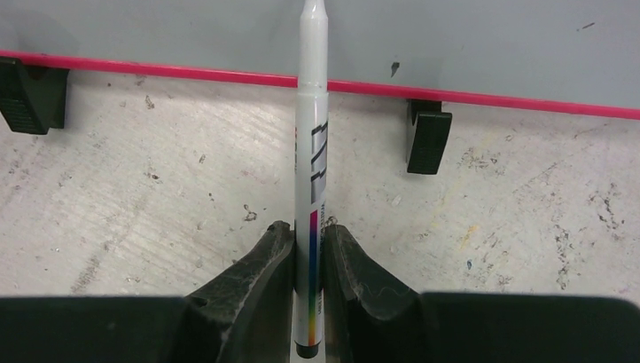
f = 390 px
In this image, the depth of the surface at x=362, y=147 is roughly 18.0cm.
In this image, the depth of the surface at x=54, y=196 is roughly 16.3cm.
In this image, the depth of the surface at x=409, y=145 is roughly 16.7cm.
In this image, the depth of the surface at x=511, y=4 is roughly 11.6cm.
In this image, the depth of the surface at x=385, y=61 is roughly 14.0cm.
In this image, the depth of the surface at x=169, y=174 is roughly 16.9cm.
